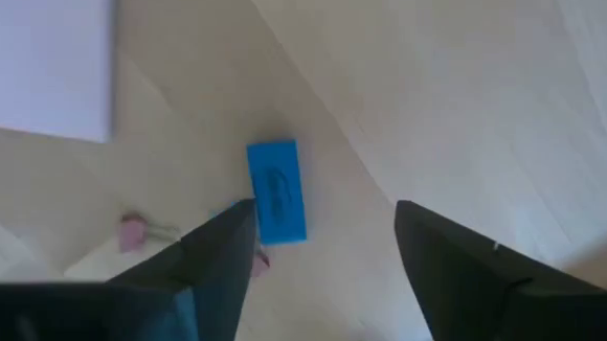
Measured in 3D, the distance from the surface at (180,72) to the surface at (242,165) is 4.4 cm.
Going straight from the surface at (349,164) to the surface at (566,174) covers 9.9 cm.
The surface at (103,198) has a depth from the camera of 14.3 cm.
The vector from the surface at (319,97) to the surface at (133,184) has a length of 8.6 cm.
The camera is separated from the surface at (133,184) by 14.1 cm.
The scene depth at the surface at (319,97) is 13.3 cm.
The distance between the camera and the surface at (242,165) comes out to 14.2 cm.
